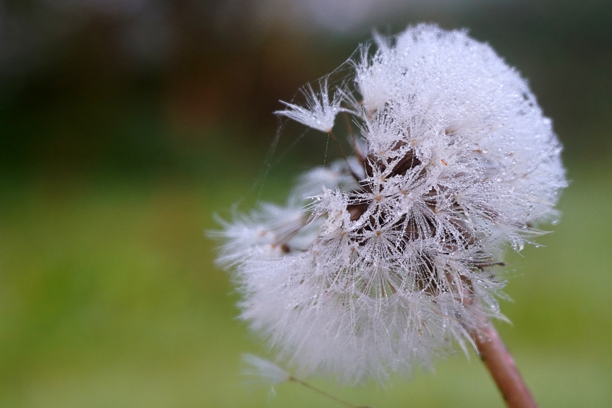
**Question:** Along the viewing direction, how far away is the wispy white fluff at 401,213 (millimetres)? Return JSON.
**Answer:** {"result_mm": 76}

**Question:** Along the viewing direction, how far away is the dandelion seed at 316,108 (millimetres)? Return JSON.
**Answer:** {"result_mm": 82}

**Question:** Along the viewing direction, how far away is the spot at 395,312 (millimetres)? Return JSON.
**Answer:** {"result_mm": 81}

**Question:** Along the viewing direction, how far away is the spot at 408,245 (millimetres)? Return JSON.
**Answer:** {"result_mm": 77}

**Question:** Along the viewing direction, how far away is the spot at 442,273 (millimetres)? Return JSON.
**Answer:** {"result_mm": 77}

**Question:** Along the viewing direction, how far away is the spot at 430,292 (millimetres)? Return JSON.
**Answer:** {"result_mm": 79}

